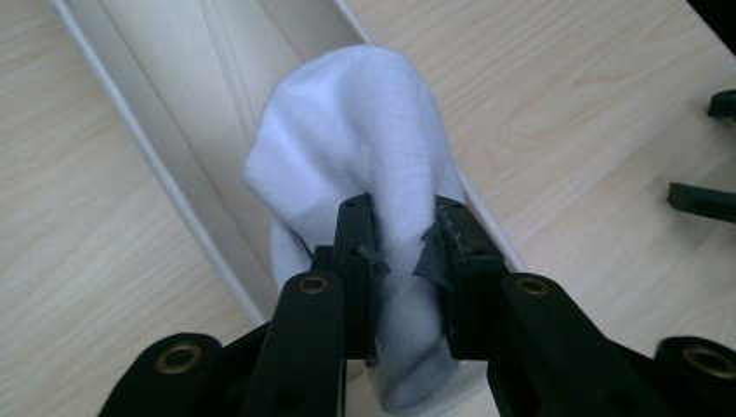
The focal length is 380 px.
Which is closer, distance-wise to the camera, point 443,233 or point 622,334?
point 443,233

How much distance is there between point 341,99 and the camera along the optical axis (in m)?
0.124

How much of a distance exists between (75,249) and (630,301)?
37.5cm

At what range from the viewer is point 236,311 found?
0.776 ft

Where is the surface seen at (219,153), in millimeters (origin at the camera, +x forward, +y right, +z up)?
(250, -99, 37)

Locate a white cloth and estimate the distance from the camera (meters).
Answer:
(365, 148), 0.114 meters

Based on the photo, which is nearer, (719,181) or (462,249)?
(462,249)

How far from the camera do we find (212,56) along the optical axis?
0.260 m

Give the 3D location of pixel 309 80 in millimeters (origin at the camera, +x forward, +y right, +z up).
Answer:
(129, -20, 44)

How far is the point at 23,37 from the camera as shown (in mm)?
252

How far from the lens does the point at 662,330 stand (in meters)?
0.268

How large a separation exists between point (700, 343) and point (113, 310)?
0.271 meters

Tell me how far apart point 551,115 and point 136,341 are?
32.6 centimetres

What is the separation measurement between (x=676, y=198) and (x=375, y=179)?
11.07 inches

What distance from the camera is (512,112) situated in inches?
11.26

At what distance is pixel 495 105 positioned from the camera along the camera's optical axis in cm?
28.5

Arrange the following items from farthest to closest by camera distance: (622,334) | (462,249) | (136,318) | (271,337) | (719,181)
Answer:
(719,181) → (622,334) → (136,318) → (462,249) → (271,337)

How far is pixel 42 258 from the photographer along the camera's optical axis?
22.9cm
